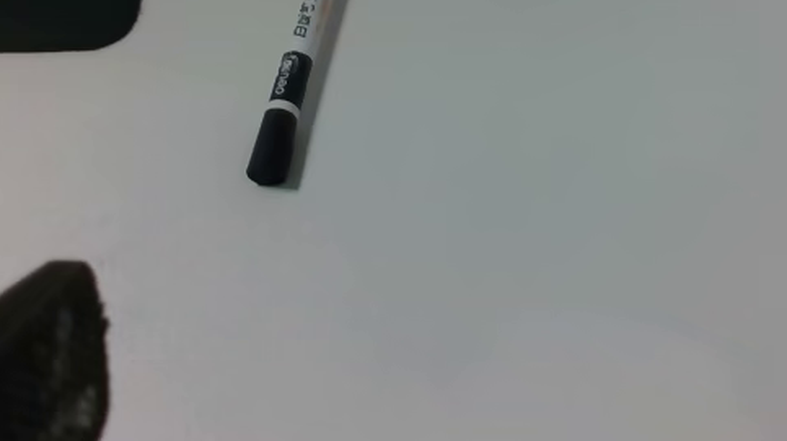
Sideways, where's the pen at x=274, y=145 compared to the fingertips? -> Left 75 mm
How far forward along the approach axis does the pen sit relative to the gripper's fingertips? -> Approx. 275 mm
